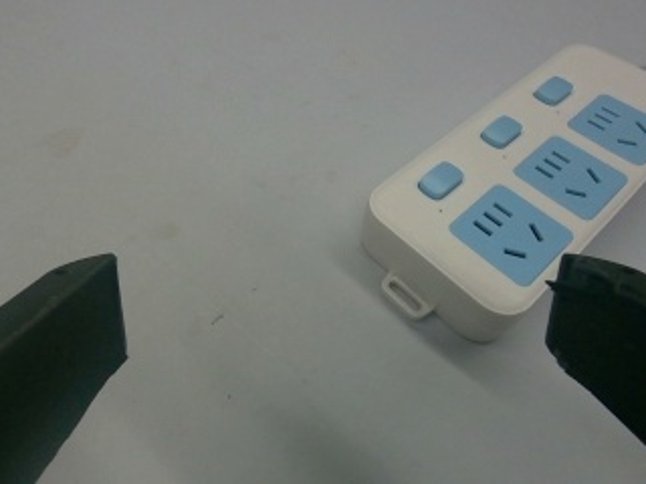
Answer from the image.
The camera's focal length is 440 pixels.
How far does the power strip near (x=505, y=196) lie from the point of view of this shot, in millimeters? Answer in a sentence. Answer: Looking through the camera, the power strip near (x=505, y=196) is about 171 millimeters away.
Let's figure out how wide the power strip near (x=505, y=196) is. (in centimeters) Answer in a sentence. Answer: In reality, the power strip near (x=505, y=196) is 7.0 centimeters wide.
